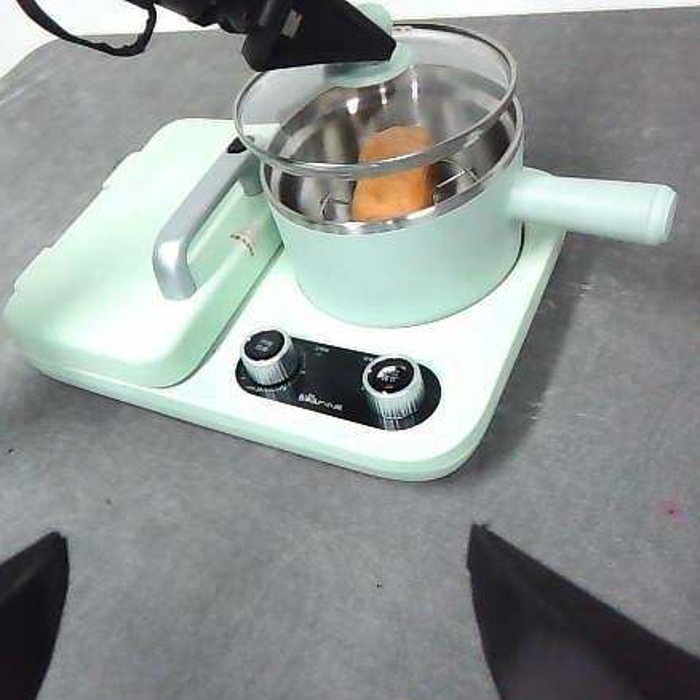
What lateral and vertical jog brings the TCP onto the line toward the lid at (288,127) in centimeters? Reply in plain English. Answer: Needs 1 cm right and 6 cm up to point at the lid at (288,127).
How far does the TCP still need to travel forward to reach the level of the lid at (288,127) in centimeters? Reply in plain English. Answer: About 37 cm, forward only.
